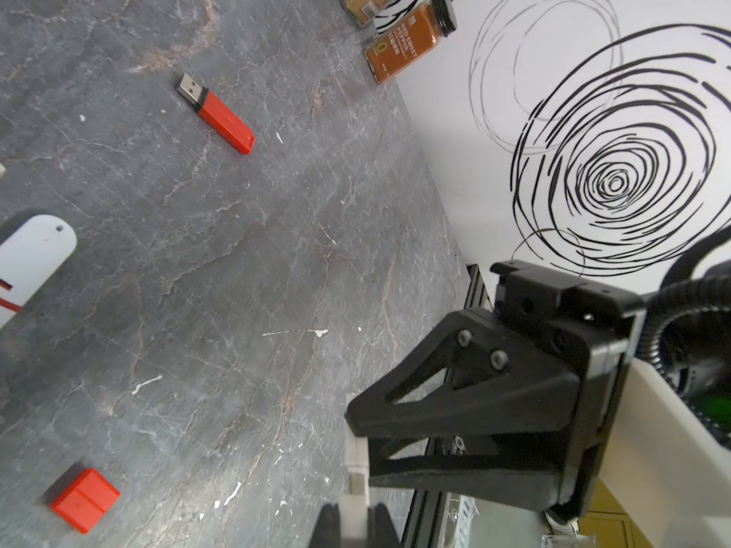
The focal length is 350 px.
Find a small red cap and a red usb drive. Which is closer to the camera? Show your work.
Small red cap: pixel (89, 496), depth ≈ 13.9 cm
Red usb drive: pixel (209, 106), depth ≈ 22.3 cm
Comparison: 13.9 < 22.3
Answer: small red cap
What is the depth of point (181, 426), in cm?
18.0
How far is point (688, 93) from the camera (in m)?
0.466
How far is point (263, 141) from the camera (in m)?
0.270
